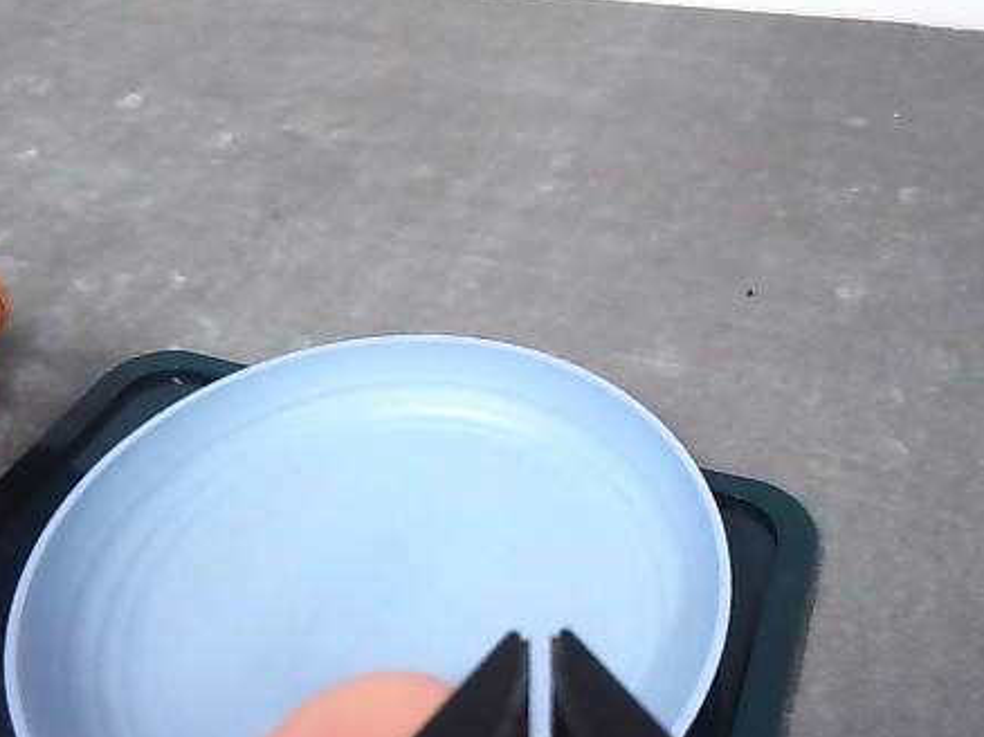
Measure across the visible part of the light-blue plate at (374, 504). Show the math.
Actual size ≈ 19.5 cm
Edges: (12, 715), (696, 468)
Size in the image = sqrt((696 - 12)^2 + (715 - 468)^2) = 727 px
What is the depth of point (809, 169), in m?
0.488
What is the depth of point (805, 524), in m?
0.321
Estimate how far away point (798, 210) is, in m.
0.464
